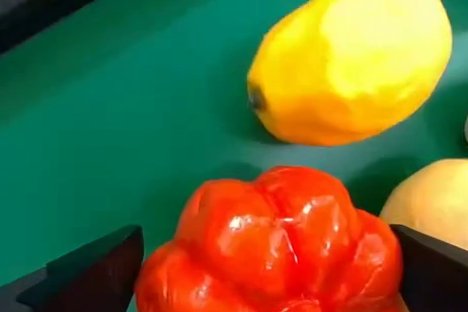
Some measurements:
[request] what correction lines the end effector up with the lemon? horizontal and vertical
a: 18 mm to the right, then 56 mm down b: 18 mm to the right, then 56 mm up
[reply] b
[request] how do i move the hand so it points straight at the pale yellow fruit, left/right and up/down
a: 55 mm to the left, then 15 mm up b: 55 mm to the right, then 15 mm up
[reply] b
[request] How far across, left or right, is the red bell pepper from the jaws?
[reply] 4 mm to the left
